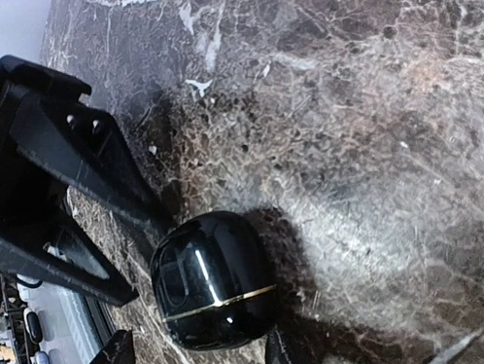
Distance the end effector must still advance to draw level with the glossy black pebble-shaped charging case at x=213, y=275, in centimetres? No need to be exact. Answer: Approximately 1 cm.
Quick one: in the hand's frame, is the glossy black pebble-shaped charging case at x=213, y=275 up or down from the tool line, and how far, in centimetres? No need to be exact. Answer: 2 cm up.
